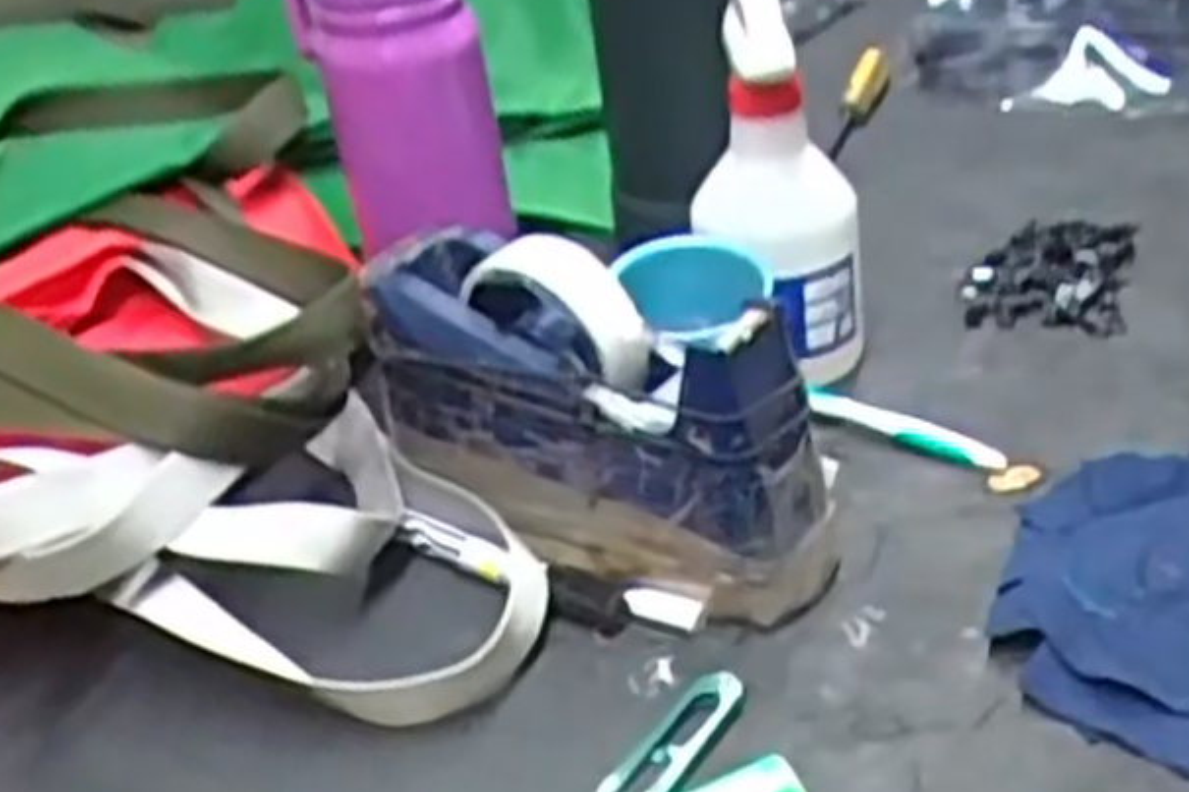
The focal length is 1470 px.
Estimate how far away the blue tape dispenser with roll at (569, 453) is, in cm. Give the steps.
Edge pixels: (380, 359), (830, 493)
Physical span ≈ 19.3 cm
Span in pixels = √((830 - 380)² + (493 - 359)²) = 470 px
Distance = focal length × physical span / span in pixels = 1470 × 19.3 / 470 = 60.4 cm
